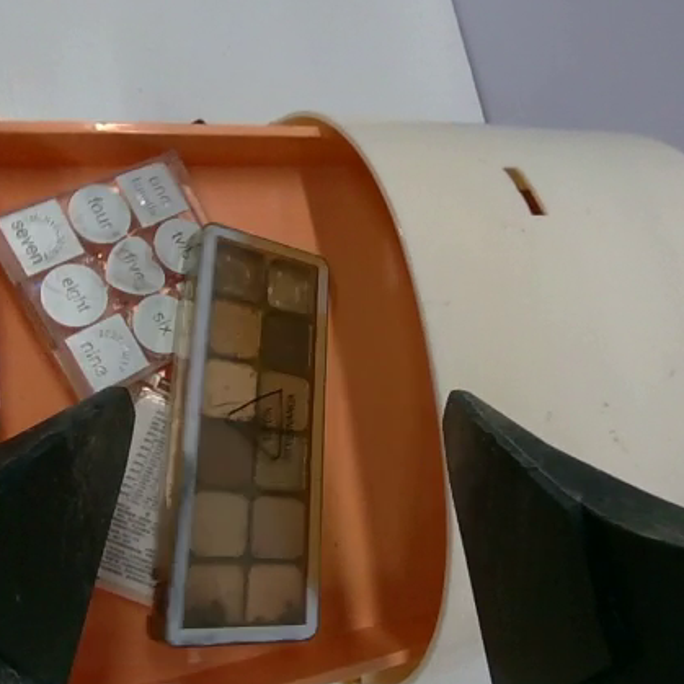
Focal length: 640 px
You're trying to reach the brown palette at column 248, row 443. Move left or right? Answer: Left.
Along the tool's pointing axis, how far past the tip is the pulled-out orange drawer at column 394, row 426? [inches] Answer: About 1.9 in.
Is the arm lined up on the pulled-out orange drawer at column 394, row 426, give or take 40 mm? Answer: No.
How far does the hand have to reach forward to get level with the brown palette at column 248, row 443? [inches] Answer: About 0.7 in.
